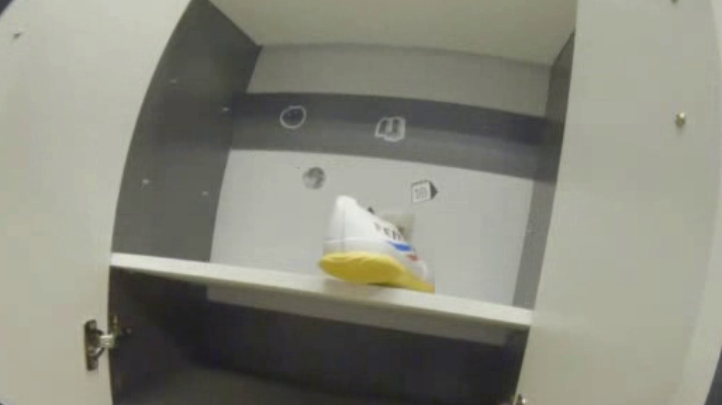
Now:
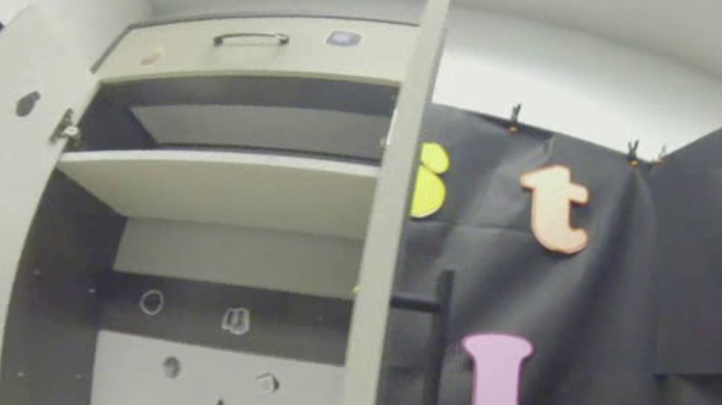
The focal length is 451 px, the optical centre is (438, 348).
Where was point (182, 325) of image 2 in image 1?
[327, 137]
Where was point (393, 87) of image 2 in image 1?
out of view
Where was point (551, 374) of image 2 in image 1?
hidden
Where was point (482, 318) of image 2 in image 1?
hidden
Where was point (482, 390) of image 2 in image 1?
hidden
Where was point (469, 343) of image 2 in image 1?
hidden
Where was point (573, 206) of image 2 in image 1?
hidden
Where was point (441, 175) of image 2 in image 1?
hidden
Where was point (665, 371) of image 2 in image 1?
out of view
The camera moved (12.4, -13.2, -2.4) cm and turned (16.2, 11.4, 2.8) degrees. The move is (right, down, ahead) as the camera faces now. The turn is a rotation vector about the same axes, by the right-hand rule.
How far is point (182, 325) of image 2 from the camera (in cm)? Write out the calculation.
Match in image 1: (327, 137)
Lens distortion: too large to triangulate
Depth by eye ≈ 66.1 cm
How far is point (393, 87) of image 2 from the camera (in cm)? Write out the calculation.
Match in image 1: out of view, so can't triangulate
Depth by eye ≈ 51.3 cm
